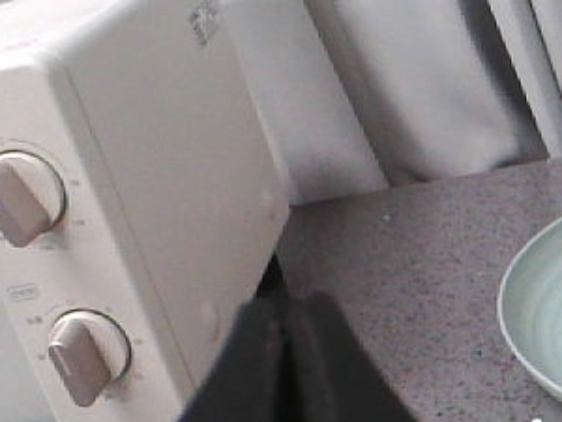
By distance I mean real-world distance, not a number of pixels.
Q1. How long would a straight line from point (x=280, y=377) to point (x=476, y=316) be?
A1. I'd say 39.6 cm.

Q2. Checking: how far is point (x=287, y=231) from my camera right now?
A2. 63.8 cm or so.

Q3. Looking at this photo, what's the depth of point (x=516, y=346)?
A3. Maybe 40.6 cm.

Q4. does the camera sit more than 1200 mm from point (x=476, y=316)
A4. No

